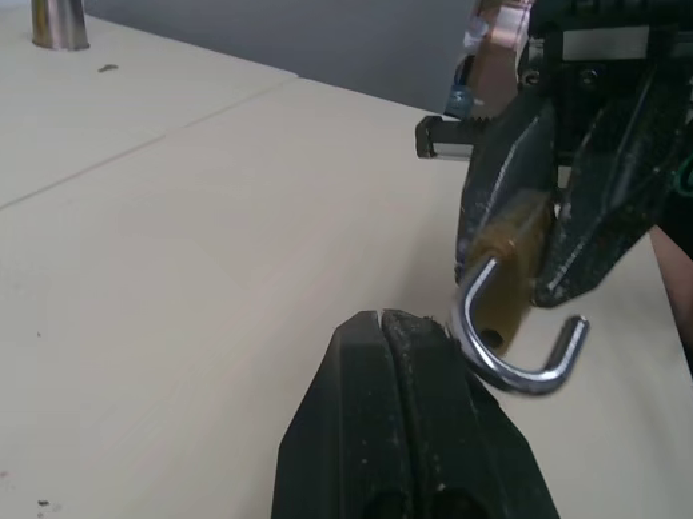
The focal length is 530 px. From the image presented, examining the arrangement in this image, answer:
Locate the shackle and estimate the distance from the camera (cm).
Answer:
(516, 370), 7.5 cm

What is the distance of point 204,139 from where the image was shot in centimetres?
39.5

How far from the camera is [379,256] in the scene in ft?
0.983

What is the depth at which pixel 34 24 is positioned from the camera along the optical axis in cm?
51.8

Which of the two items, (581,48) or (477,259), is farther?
(581,48)

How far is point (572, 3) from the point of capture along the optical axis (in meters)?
0.132

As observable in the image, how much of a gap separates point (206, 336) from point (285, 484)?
16.5 cm

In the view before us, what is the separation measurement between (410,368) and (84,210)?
0.264 meters

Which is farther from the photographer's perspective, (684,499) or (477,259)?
(684,499)

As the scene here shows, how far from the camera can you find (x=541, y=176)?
118mm

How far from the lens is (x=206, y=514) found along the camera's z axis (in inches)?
6.07

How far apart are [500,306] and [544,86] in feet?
0.228

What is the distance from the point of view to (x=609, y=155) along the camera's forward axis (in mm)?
109

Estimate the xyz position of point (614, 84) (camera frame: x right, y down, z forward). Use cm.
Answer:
(6.5, -4.3, 12.9)

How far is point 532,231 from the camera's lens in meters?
0.098

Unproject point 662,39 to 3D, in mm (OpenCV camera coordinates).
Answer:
(73, -51, 123)

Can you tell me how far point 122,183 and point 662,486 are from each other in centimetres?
31.2

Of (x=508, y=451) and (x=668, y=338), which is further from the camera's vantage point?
(x=668, y=338)
